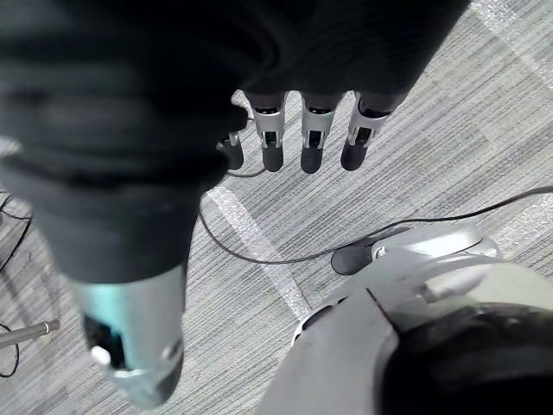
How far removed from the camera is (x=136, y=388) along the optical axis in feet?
0.229

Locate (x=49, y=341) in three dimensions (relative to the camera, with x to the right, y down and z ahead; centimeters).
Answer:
(-65.9, 37.1, 77.6)

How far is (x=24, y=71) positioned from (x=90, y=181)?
0.061 feet

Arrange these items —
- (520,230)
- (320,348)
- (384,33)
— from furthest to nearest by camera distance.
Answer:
1. (520,230)
2. (320,348)
3. (384,33)

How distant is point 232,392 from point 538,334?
699 millimetres

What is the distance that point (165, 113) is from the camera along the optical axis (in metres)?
0.047

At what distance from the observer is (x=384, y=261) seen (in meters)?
0.287

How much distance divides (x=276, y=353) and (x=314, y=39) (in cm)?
65.3

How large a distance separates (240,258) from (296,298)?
0.165 m

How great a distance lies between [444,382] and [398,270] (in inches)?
6.66

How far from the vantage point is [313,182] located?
0.605 metres

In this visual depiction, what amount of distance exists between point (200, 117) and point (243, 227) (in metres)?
0.595

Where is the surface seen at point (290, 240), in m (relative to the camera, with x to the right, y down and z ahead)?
(0.050, 0.055, 0.613)

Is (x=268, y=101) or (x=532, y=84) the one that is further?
(x=532, y=84)

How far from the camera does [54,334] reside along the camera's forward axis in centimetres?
77.3

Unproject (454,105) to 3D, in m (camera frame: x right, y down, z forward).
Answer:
(0.383, -0.233, 0.541)

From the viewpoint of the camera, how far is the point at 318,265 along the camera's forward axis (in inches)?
23.40

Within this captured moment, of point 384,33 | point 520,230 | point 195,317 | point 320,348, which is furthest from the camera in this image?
point 195,317

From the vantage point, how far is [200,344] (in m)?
0.656

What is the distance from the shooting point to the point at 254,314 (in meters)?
0.626

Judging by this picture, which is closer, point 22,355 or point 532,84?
point 532,84

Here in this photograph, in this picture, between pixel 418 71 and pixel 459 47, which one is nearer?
pixel 418 71

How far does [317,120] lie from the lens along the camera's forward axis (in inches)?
5.59
